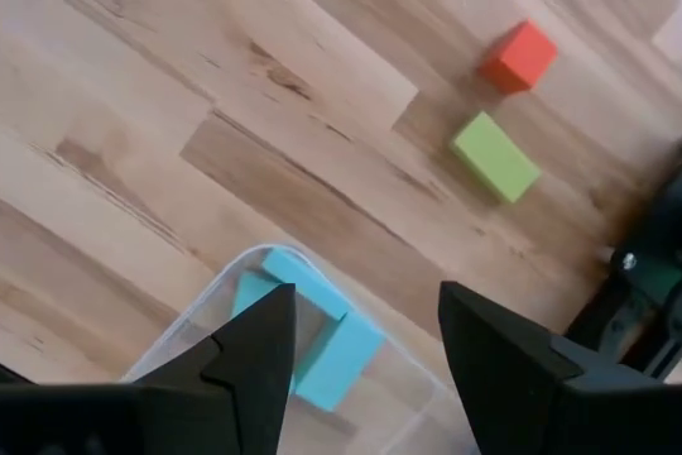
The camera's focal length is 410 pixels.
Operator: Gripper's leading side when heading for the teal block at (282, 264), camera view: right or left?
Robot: Left.
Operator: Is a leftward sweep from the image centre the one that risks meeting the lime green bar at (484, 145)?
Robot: No.
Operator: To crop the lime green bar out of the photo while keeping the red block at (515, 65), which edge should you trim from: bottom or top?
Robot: Bottom.
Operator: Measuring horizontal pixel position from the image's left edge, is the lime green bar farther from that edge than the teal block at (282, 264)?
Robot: Yes.
